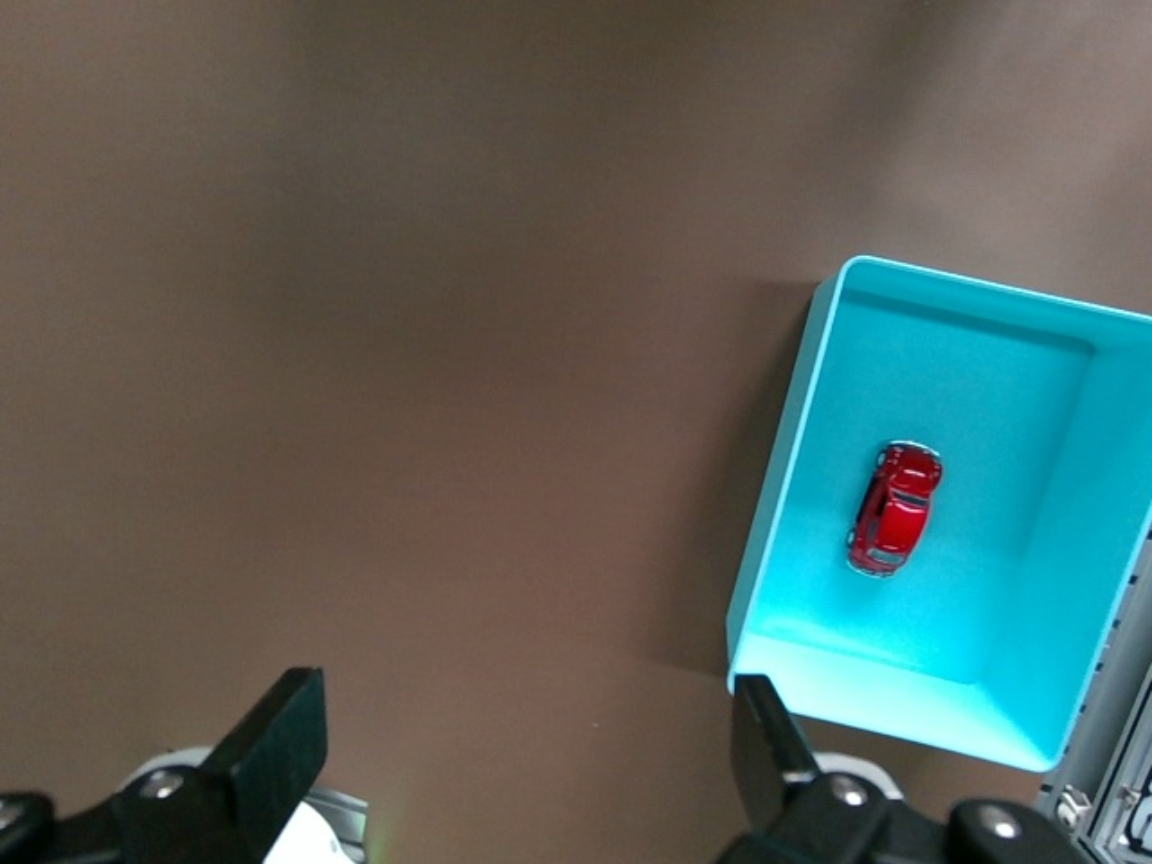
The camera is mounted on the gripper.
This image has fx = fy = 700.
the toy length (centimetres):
10.2
